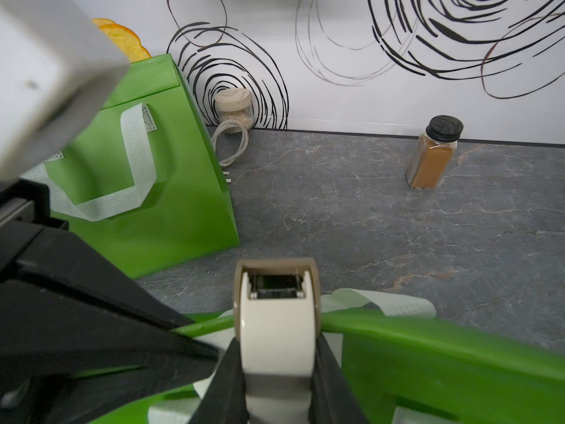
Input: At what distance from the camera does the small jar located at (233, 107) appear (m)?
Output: The depth is 0.501 m.
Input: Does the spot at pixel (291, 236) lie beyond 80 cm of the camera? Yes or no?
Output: No
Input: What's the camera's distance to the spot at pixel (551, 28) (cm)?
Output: Approximately 35.3 cm.
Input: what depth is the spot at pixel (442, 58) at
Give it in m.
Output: Estimated at 0.410 m.
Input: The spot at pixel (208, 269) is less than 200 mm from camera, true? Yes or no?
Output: No
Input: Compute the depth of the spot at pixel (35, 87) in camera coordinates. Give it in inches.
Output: I'd say 1.5 in.
